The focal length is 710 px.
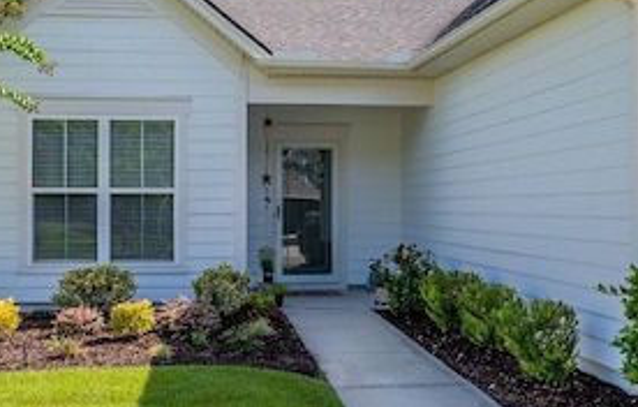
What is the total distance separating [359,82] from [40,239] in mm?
4484

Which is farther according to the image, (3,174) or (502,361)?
(3,174)

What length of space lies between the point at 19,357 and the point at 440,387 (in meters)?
3.79

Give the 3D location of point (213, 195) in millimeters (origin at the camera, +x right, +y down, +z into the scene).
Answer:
(-1304, -108, 8645)

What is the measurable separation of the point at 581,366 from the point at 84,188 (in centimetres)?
575

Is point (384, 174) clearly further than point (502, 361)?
Yes

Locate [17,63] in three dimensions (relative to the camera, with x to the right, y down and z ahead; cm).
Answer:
(-359, -166, 820)

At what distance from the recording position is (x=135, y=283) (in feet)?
27.5

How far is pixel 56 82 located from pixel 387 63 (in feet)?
13.5

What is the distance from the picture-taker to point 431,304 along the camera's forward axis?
7.82 m

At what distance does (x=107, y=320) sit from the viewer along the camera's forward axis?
7704mm

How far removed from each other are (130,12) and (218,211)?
2634 mm

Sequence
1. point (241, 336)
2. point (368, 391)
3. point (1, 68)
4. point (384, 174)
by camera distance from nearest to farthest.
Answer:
point (368, 391) → point (241, 336) → point (1, 68) → point (384, 174)

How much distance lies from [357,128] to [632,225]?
6245mm

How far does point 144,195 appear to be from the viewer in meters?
8.56

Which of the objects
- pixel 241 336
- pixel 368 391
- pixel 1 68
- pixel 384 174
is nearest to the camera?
pixel 368 391

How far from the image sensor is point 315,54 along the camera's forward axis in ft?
29.3

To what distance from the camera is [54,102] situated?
27.3ft

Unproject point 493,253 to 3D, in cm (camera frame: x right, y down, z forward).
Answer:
(184, 52, 769)

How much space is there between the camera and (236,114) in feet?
28.5

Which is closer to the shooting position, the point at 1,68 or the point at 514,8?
the point at 514,8

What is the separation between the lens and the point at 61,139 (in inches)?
330

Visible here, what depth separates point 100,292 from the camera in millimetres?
8003
